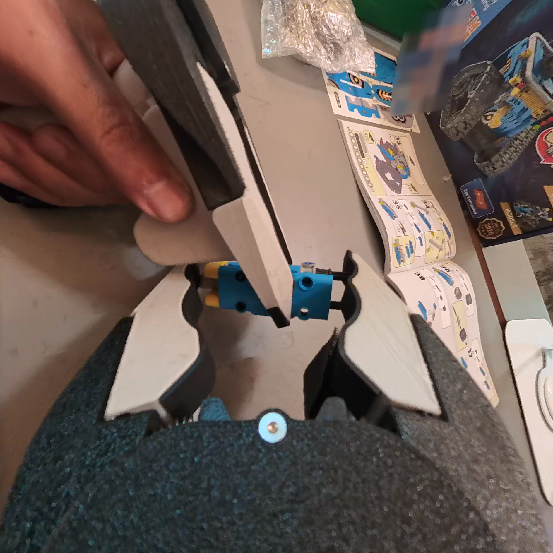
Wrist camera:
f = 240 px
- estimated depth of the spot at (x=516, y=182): 30.3 cm
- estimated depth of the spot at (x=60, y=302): 12.9 cm
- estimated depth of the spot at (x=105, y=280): 14.1 cm
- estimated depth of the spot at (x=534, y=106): 26.9 cm
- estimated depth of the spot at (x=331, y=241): 22.8 cm
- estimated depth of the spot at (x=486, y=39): 28.5 cm
